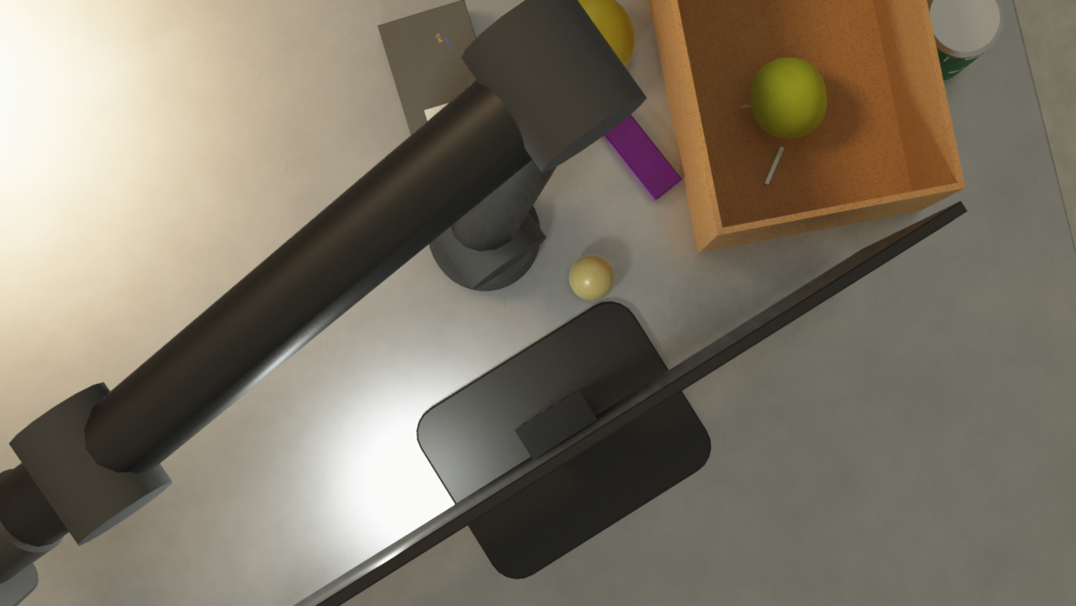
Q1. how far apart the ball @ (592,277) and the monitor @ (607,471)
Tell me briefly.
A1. About 17 cm.

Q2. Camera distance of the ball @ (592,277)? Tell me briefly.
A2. About 160 cm from the camera.

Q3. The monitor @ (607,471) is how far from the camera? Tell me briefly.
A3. Maybe 162 cm.

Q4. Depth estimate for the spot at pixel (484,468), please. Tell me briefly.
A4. About 162 cm from the camera.

